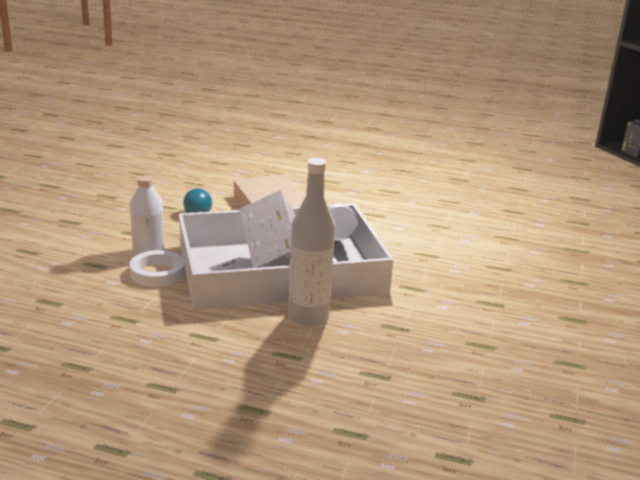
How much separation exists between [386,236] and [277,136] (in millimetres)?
684

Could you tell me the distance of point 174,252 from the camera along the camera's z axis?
1.675 m

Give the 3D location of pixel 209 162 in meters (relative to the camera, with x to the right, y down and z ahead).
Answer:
(-0.292, -0.205, 2.138)

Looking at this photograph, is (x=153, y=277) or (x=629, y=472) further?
(x=153, y=277)

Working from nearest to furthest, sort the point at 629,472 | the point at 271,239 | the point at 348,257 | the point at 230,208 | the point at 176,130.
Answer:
the point at 629,472, the point at 271,239, the point at 348,257, the point at 230,208, the point at 176,130

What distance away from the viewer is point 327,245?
4.556 feet

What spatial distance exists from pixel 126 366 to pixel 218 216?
18.23 inches

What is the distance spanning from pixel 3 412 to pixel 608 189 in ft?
5.169

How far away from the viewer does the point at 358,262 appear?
152.0cm

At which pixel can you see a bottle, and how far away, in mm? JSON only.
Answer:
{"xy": [146, 218], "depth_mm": 1592}

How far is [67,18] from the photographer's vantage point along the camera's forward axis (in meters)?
3.614

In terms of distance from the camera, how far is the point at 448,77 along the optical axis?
9.970ft

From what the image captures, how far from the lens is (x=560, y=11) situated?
439.9 cm

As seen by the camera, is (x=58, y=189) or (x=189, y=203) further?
(x=58, y=189)

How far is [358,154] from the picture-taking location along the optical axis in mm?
2250

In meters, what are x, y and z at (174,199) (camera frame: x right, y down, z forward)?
(-0.345, -0.096, 1.914)

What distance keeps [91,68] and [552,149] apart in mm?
1630

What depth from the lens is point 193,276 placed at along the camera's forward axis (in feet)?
4.745
